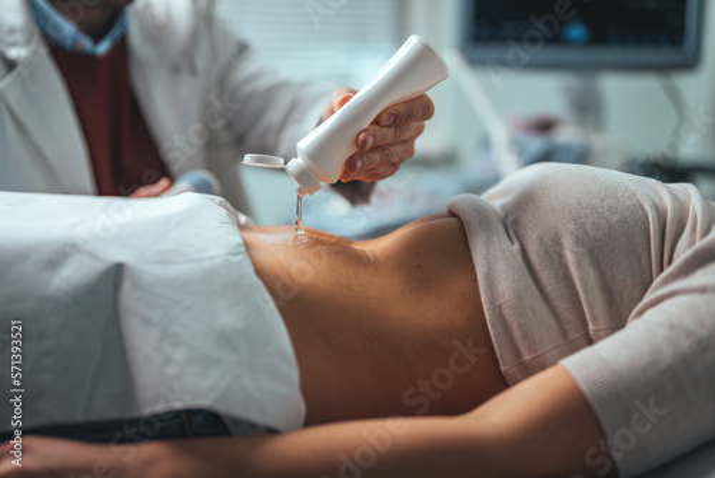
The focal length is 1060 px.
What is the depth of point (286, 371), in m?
0.873
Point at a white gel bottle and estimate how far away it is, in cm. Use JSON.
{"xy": [359, 116], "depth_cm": 99.2}
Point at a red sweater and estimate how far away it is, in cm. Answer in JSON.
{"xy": [110, 120], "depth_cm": 146.8}
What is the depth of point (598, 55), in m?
1.863
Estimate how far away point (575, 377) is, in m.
0.872
